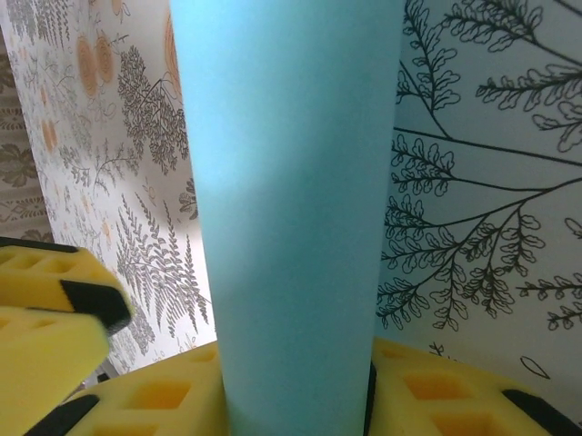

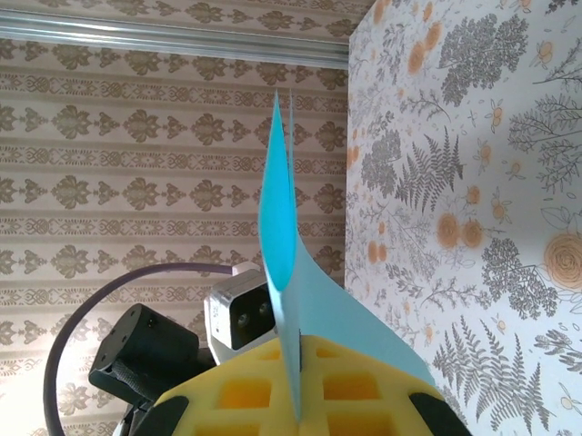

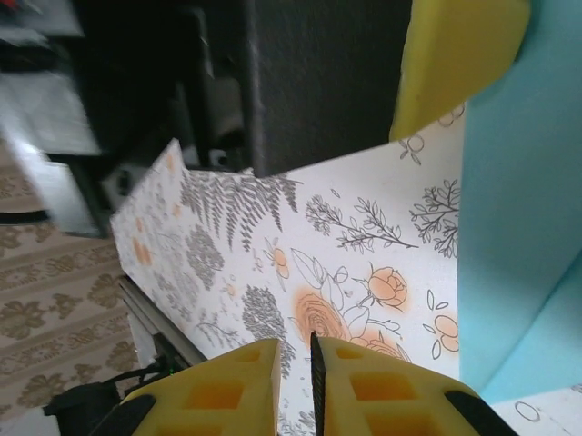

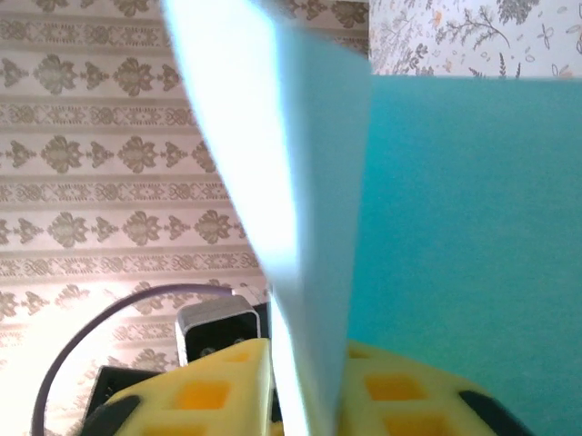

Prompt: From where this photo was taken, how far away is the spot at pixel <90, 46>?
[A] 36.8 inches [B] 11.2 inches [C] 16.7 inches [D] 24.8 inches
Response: [D]

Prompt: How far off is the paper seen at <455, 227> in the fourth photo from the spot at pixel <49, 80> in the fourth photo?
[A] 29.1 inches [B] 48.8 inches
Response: [A]

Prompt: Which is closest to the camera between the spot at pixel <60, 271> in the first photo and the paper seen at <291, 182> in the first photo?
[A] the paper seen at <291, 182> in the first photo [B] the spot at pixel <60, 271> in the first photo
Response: [A]

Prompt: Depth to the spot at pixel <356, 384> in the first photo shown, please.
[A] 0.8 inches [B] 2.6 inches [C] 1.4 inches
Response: [B]

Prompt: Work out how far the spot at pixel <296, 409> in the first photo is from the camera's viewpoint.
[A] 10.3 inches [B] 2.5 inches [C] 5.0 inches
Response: [B]

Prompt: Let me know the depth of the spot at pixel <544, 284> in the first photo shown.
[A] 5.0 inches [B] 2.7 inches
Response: [B]

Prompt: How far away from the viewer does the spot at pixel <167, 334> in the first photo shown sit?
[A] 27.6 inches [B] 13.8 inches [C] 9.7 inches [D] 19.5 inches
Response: [C]

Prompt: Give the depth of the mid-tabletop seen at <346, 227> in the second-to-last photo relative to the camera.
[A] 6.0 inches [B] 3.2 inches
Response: [A]

